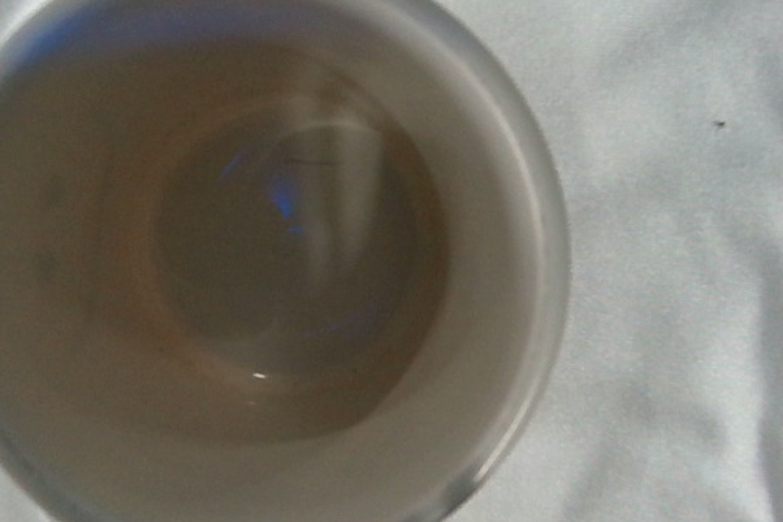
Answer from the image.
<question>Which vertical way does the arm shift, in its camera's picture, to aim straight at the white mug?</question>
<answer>Up.</answer>
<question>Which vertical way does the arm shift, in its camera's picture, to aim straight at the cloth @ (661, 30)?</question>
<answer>Up.</answer>
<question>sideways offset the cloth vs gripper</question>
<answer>10.2 cm to the right.</answer>
